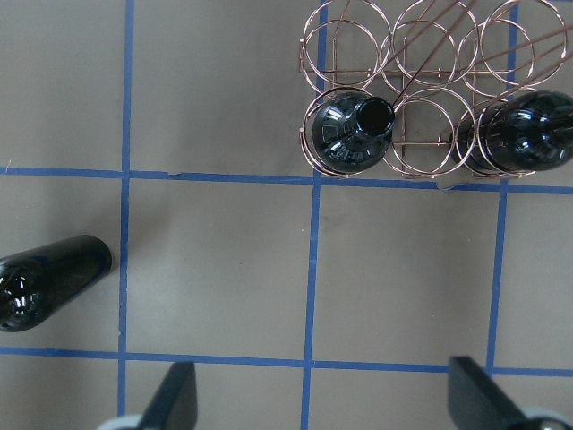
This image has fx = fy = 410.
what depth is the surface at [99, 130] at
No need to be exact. Close to 53 centimeters.
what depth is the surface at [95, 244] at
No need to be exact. Close to 51 centimeters.
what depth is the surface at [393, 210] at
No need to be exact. Close to 53 centimeters.
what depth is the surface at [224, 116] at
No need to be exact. Close to 53 centimeters.
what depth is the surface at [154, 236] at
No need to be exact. Close to 54 centimeters.
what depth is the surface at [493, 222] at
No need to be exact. Close to 53 centimeters.
